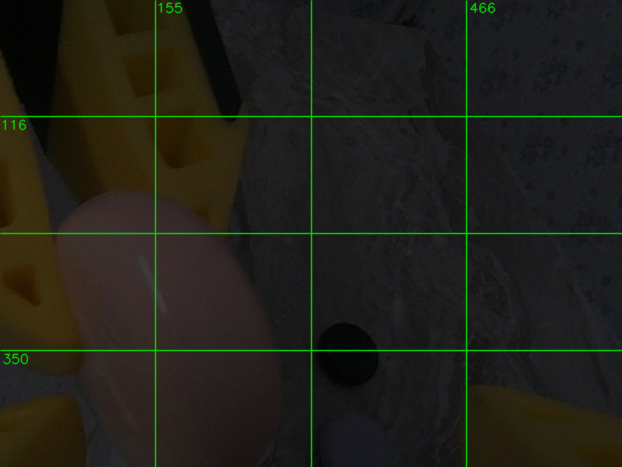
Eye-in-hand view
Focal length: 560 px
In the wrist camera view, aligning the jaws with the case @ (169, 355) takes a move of 1.3 cm to the left and 2.6 cm up.
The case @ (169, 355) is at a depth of 6.8 cm.
